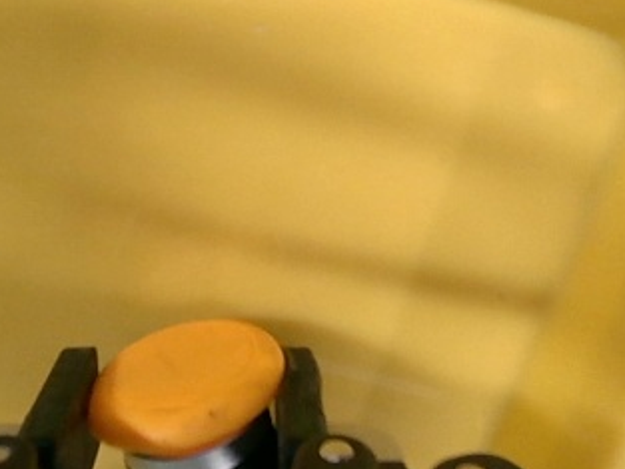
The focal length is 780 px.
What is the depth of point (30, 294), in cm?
17.4
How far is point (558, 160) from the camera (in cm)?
15.8
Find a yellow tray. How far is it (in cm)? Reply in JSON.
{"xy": [10, 36], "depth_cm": 15.9}
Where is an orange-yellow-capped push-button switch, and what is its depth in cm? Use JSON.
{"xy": [188, 386], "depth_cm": 14.5}
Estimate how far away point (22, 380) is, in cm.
18.0
